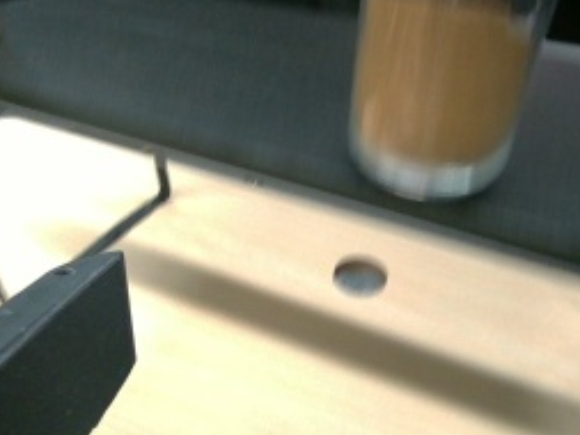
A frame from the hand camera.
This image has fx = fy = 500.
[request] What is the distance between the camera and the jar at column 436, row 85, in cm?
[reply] I'd say 16.8 cm.
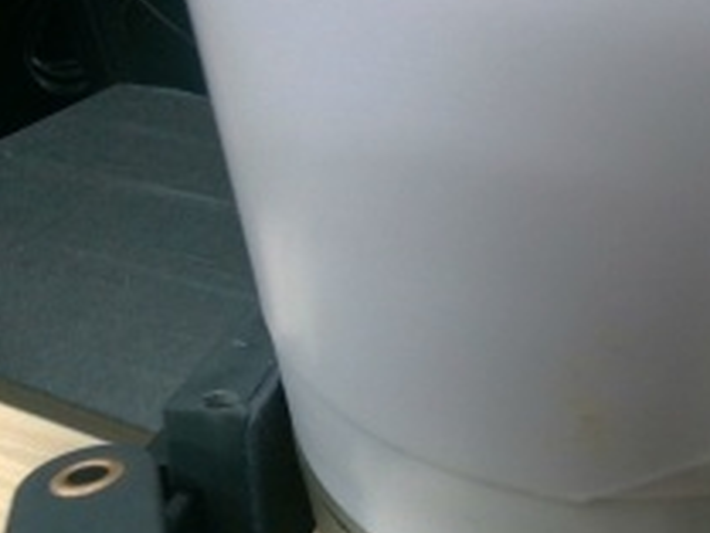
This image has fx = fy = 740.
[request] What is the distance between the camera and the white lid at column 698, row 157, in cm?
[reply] I'd say 3.8 cm.
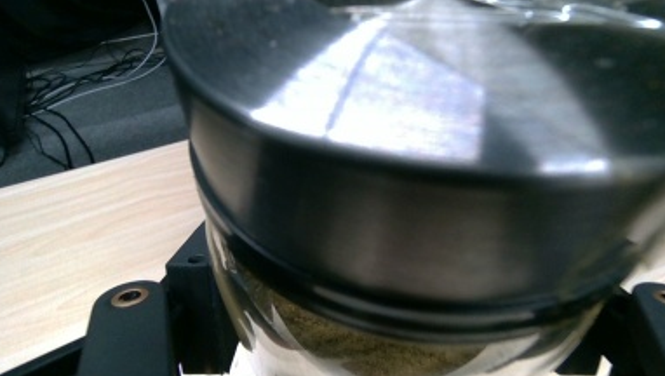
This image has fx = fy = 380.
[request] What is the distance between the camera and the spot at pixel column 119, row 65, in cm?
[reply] I'd say 187.6 cm.
